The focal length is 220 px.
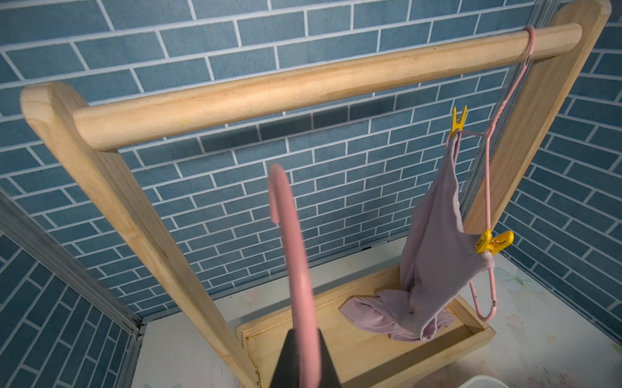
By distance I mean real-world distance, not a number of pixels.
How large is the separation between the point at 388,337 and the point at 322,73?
0.572m

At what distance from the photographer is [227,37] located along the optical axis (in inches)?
14.61

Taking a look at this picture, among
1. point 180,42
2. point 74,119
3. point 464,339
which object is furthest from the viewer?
point 464,339

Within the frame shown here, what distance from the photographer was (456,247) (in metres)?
0.315

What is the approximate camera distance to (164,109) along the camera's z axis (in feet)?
0.518

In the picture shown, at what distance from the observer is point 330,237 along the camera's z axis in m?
0.730

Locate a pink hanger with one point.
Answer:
(292,235)

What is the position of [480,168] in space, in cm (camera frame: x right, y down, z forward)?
(58.2, -12.1, 71.4)

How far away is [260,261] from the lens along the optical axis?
69.3 cm

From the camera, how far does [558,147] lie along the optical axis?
55.2cm

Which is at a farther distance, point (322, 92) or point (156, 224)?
point (156, 224)

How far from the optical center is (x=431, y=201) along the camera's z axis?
0.482 metres

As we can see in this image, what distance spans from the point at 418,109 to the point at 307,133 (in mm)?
303

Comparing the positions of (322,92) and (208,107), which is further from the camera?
(322,92)

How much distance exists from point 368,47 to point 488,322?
0.680 meters

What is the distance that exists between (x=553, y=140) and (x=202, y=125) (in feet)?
2.704

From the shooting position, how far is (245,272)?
69.9cm

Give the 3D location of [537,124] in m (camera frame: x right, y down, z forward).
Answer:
(0.322, -0.108, 0.300)
